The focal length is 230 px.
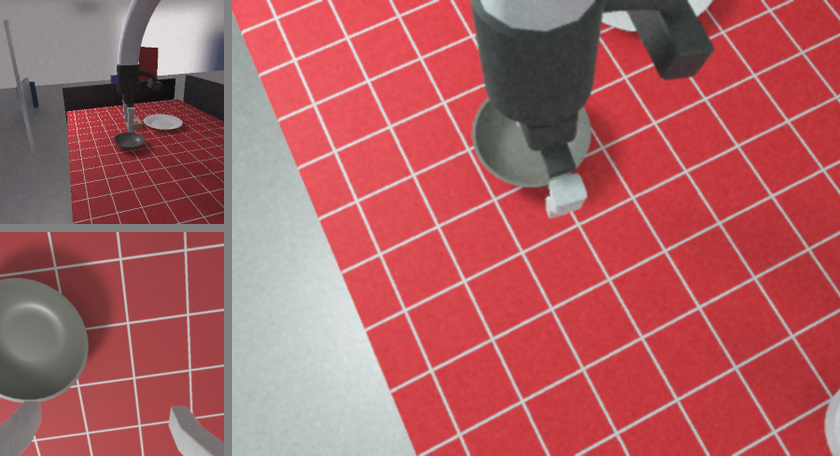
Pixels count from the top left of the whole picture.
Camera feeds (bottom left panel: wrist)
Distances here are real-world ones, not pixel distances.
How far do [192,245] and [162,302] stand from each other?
0.182 feet

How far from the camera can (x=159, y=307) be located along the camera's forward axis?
0.222m

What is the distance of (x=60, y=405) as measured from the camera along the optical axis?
247 mm

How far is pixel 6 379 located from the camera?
221 millimetres

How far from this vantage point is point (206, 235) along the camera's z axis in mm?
205

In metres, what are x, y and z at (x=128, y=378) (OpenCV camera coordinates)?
(0.018, 0.036, 0.242)

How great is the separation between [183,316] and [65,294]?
11.5 cm

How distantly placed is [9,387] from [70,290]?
4.24 inches

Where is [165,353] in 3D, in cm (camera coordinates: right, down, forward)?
(5.5, 0.9, 23.5)

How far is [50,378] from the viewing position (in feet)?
0.739

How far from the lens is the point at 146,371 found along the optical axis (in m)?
0.240

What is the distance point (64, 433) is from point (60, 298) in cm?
15.3

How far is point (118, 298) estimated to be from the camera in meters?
0.218

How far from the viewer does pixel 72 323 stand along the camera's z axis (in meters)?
0.208

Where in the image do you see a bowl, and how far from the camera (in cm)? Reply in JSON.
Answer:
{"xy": [21, 339], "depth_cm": 22.1}

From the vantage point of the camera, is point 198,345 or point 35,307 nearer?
point 35,307
